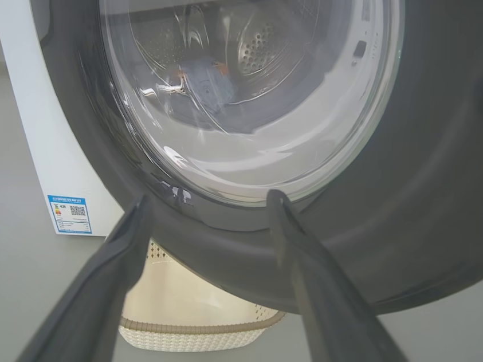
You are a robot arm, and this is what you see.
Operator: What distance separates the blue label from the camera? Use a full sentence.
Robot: The depth of the blue label is 0.526 meters.
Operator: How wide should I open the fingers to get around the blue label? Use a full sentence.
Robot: The blue label is roughly 0.069 meters across.
